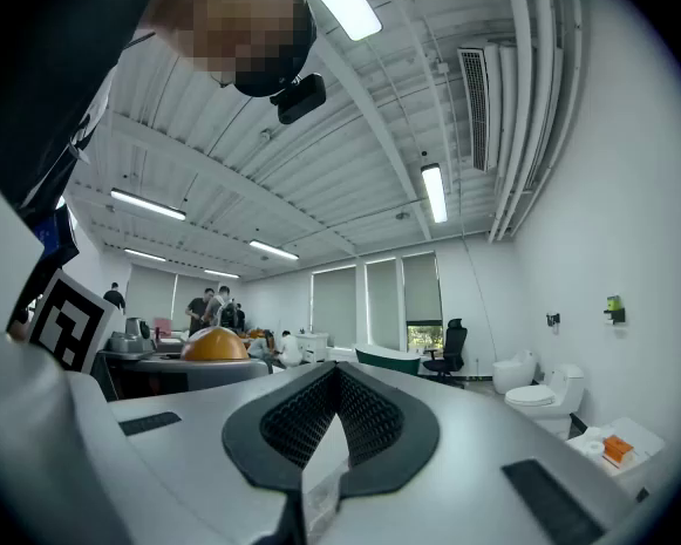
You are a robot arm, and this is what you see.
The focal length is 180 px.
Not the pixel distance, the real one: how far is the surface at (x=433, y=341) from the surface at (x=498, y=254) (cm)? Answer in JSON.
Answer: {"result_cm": 206}
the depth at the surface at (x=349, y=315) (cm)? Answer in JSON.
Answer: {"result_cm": 416}
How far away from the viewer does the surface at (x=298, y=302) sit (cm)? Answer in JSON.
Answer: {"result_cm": 508}
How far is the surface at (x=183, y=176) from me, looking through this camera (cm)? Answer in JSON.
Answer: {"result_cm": 168}
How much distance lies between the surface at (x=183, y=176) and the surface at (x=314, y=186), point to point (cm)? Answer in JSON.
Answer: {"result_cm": 178}
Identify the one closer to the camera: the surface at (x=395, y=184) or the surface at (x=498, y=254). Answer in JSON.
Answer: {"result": "surface at (x=395, y=184)"}
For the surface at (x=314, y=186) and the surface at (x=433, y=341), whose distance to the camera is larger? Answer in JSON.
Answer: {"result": "surface at (x=433, y=341)"}
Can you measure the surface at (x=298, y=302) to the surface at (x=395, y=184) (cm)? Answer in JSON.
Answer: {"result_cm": 409}
